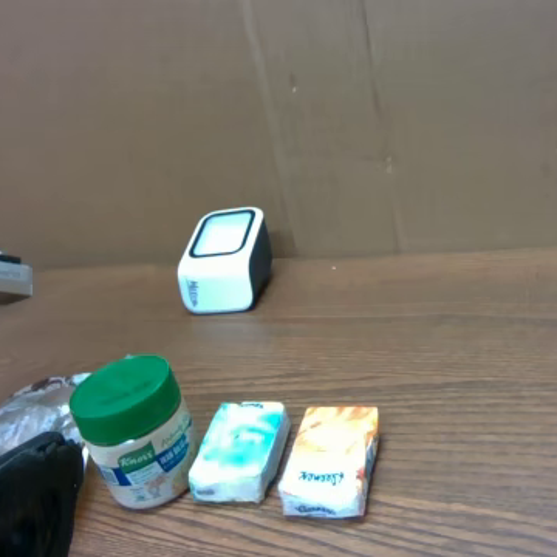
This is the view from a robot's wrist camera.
Taking the white-and-teal tissue pack as the fixed target, in which direction, right or left, must the jar travel within the frame?
right
In which vertical direction, as seen in the image, should the gripper move to get farther from the white-and-teal tissue pack?
up
